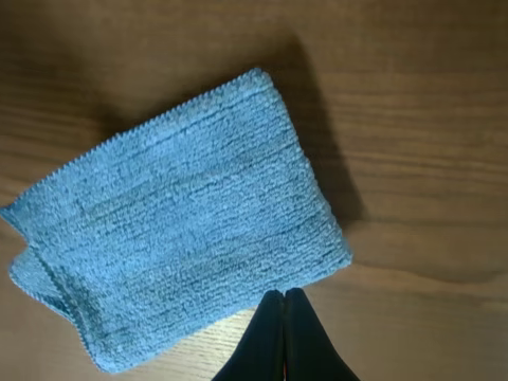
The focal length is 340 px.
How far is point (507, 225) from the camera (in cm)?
19.9
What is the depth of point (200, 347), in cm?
24.4
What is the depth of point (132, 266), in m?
0.183
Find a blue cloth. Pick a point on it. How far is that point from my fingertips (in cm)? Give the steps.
Where the fingertips would meet: pixel (278, 315), depth ≈ 9.5 cm
Blue cloth: pixel (180, 222), depth ≈ 17.7 cm
Ahead = object depth − fingertip depth = 17.7 − 9.5 = 8.2 cm
Right of the fingertips ≈ -5.1 cm
Down from the fingertips ≈ -1.7 cm
Straight-line distance = √(ahead² + right² + down²) = √(8.2² + (-5.1)² + (-1.7)²) = 9.8 cm
